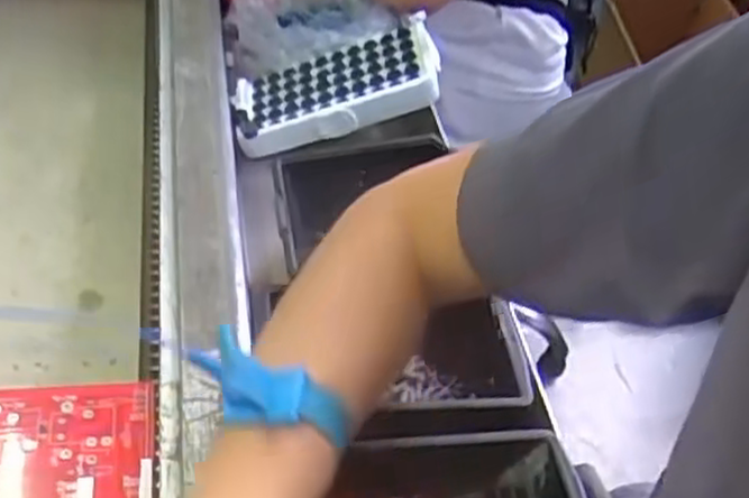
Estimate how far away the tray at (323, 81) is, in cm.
67.0
